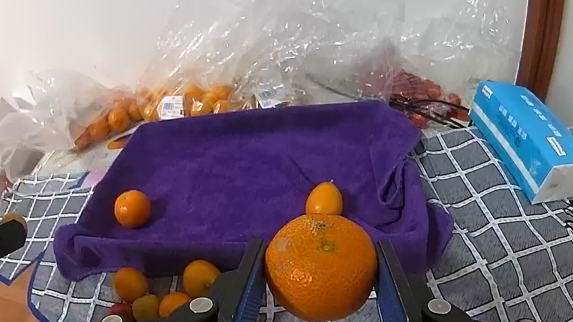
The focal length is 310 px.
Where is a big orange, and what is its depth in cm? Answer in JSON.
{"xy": [321, 268], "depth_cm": 9.4}
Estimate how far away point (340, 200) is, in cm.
25.8
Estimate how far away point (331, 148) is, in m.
0.354
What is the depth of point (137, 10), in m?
0.415
